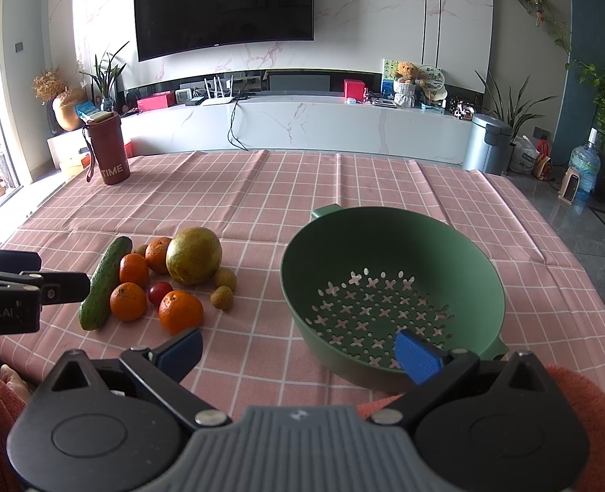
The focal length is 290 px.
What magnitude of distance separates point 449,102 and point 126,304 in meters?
2.028

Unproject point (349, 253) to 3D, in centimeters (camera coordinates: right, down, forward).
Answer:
(5.1, 0.8, 32.3)

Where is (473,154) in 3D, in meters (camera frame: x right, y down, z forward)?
(0.945, -0.516, 1.416)

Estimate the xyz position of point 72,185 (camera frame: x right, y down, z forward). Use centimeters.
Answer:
(-59.4, -16.5, 59.7)

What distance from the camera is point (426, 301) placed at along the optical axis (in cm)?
30.9

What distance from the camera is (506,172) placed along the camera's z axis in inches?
66.24

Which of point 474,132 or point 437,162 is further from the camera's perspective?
point 437,162

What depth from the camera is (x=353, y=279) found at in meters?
0.333

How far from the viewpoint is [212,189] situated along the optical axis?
20.61 inches

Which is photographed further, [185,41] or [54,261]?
[185,41]

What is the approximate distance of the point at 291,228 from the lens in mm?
417

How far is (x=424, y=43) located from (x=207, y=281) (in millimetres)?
1975

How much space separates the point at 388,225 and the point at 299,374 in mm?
178

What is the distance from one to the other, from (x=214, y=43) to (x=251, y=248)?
1.776 metres

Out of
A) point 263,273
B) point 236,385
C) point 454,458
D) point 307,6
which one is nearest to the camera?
point 454,458

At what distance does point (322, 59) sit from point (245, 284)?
180.9cm

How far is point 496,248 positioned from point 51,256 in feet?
2.360

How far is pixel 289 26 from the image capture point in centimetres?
143.8

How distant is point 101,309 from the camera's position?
0.895 feet

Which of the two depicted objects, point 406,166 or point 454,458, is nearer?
point 454,458

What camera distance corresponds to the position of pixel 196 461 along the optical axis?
4.0 centimetres

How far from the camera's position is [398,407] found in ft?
0.193

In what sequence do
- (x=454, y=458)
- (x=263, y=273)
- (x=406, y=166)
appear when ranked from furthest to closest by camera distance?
(x=406, y=166) → (x=263, y=273) → (x=454, y=458)
